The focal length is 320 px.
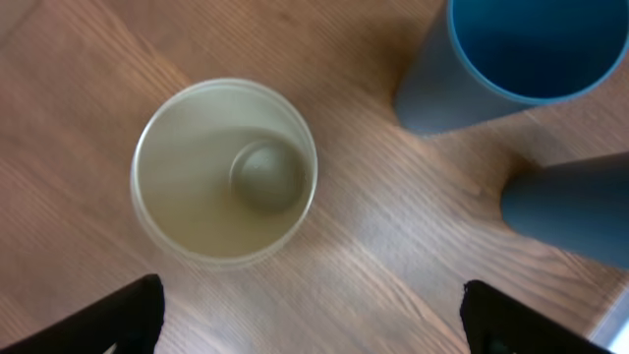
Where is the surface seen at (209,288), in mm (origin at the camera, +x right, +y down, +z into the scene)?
(-106, 111, 319)

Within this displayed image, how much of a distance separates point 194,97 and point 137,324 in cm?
12.7

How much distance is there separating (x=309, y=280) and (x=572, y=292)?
0.863ft

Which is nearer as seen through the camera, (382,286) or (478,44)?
(478,44)

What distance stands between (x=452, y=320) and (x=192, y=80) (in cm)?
35.8

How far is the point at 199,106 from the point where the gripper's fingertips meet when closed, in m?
0.136

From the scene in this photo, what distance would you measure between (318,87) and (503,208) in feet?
0.721

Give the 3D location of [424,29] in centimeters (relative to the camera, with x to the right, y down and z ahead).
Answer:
(11.2, -15.4, 32.9)

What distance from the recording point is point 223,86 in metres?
0.177

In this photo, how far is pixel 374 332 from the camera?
1.034ft

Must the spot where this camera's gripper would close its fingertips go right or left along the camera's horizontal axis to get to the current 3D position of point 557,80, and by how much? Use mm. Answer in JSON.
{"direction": "right", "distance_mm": 139}

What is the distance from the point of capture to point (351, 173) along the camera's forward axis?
32.3cm

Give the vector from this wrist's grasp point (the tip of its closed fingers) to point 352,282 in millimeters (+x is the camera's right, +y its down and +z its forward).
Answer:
(38, 71, 223)

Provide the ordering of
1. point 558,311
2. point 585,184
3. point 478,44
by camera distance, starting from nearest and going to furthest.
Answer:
1. point 585,184
2. point 478,44
3. point 558,311

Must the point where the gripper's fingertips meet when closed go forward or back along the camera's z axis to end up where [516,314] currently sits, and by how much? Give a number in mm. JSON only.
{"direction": "back", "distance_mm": 24}

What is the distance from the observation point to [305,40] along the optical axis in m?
0.329

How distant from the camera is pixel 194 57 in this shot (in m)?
0.330

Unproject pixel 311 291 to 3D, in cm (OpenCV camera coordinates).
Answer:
(-0.5, 11.3, 31.8)

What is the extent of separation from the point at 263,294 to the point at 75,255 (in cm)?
19.8

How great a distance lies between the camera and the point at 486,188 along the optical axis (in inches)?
12.63

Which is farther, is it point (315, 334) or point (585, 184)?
point (315, 334)

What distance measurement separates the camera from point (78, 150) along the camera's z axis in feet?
1.074

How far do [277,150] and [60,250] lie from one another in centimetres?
24.5

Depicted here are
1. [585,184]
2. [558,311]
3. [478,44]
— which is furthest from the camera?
[558,311]

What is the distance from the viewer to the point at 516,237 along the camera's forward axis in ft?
1.044

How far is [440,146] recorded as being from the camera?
0.323 m
